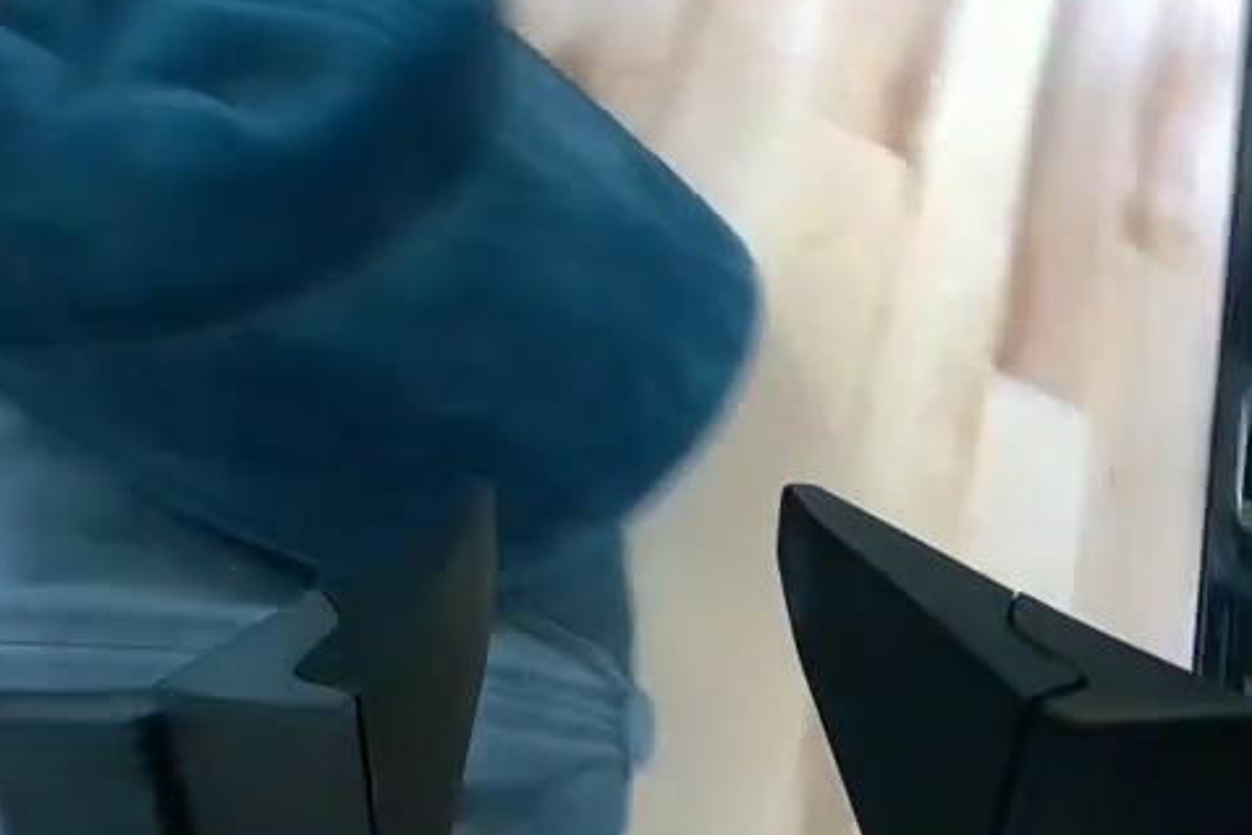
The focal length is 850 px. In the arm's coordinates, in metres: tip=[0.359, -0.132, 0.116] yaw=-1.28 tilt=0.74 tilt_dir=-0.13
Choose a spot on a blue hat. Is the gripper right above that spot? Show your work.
Blue hat: pixel (213, 184)
Where the gripper would land: (510, 573)
Error right in the picture ≈ -0.061 m
Error up in the picture ≈ 0.055 m
Picture right, in the arm's axes = (cos(yaw), sin(yaw)) = (cos(-1.28), sin(-1.28)) = (0.287, -0.958)
Picture up, in the arm's axes = (-sin(yaw), cos(yaw)) = (0.958, 0.287)
Move = error right × picture right + error up × picture up = -0.061 × (0.287, -0.958) + 0.055 × (0.958, 0.287) = (0.035, 0.074) m
Target = tip + move = (0.359, -0.132) + (0.035, 0.074) = (0.394, -0.058) m
Distance to move = √(0.035² + 0.074²) = 0.082 m
Lined up (within 0.02 m)? 0.082 ≥ 0.02, so no
